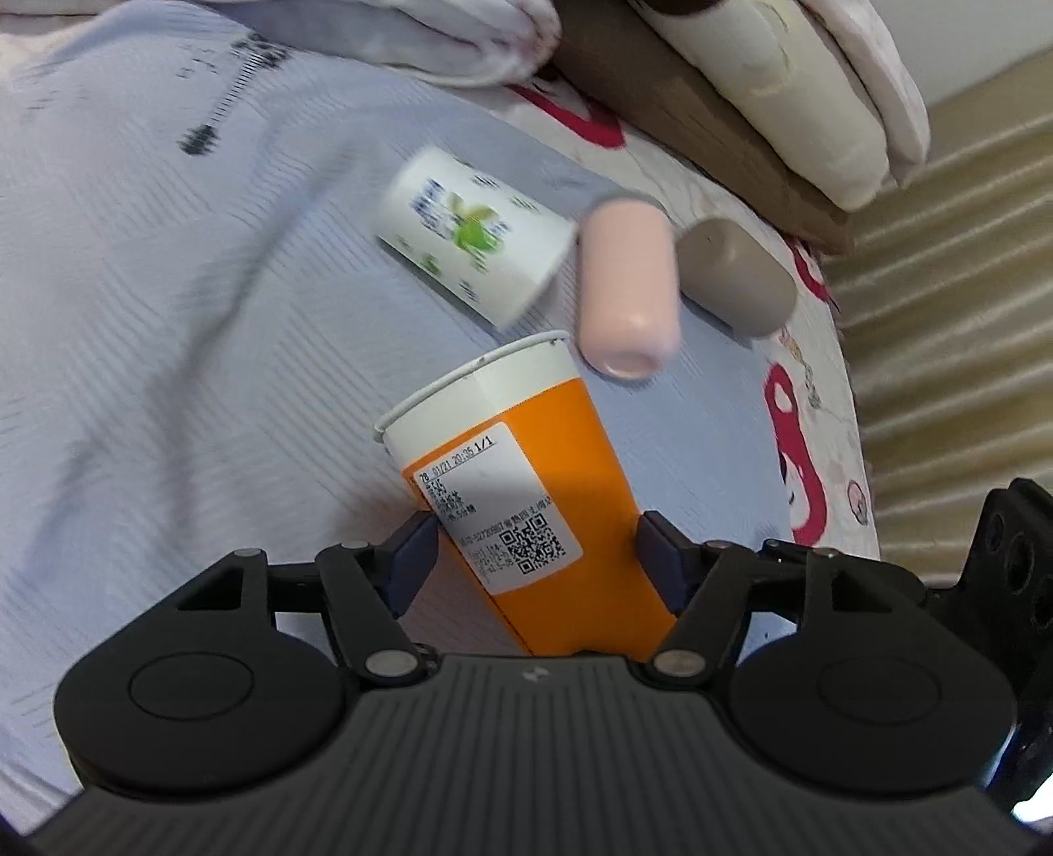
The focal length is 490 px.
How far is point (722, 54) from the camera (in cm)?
36.7
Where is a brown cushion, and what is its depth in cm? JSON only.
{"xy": [609, 51], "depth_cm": 37.8}
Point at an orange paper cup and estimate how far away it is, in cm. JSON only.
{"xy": [506, 450], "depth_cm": 13.4}
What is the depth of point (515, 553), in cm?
13.5
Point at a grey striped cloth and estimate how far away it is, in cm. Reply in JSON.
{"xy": [210, 328], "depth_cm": 16.4}
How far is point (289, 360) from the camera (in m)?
0.184
